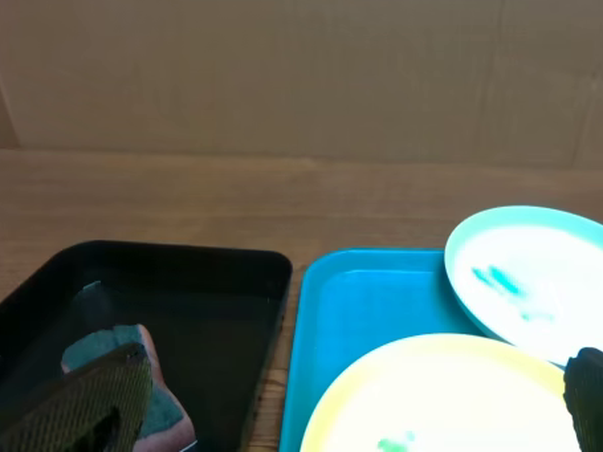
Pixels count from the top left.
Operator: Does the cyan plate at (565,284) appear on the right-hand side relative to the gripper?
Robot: Yes.
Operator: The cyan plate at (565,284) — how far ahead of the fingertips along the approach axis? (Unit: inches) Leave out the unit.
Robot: 9.4
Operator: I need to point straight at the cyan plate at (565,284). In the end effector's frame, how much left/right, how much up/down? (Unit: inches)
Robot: 7.0 right; 5.8 down
